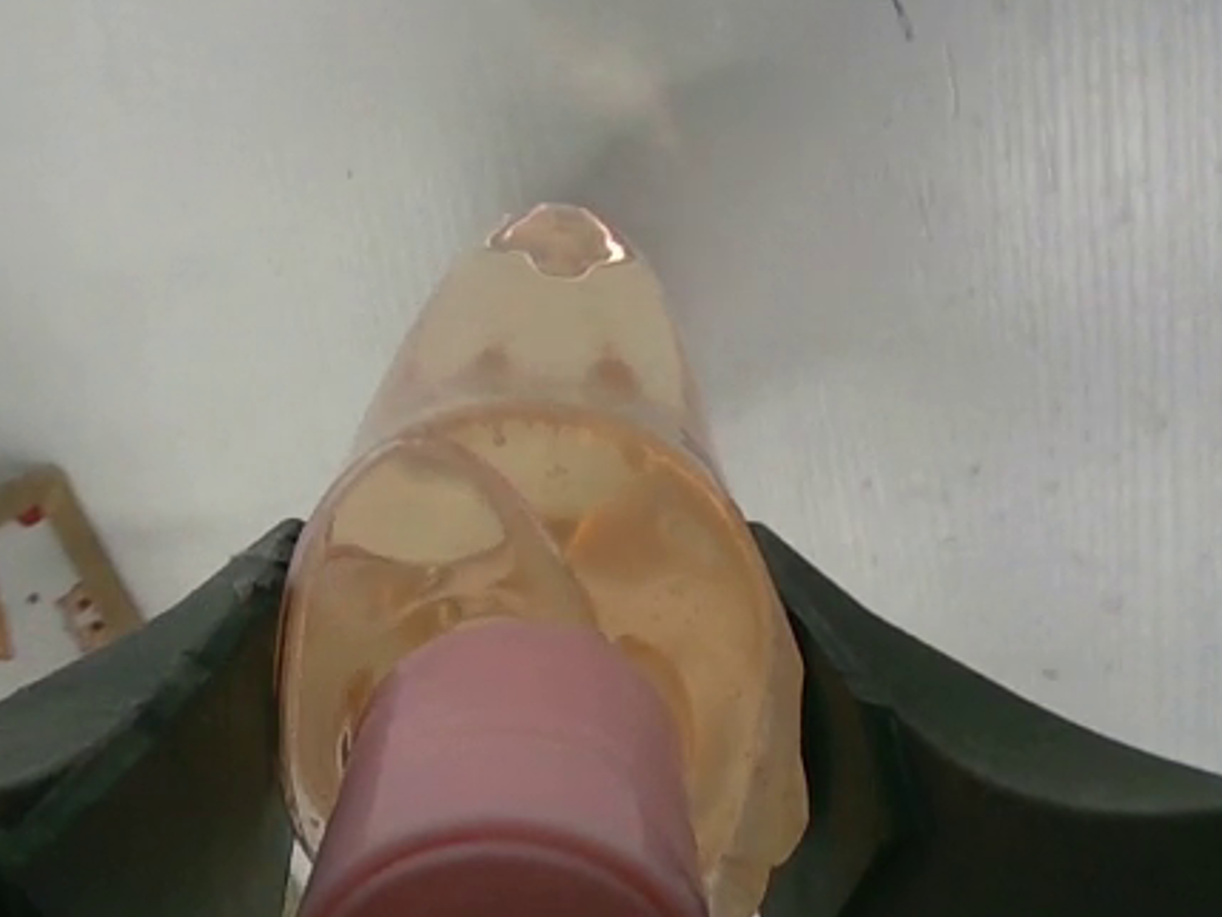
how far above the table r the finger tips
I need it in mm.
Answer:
roughly 155 mm
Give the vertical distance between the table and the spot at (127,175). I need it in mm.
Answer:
roughly 0 mm
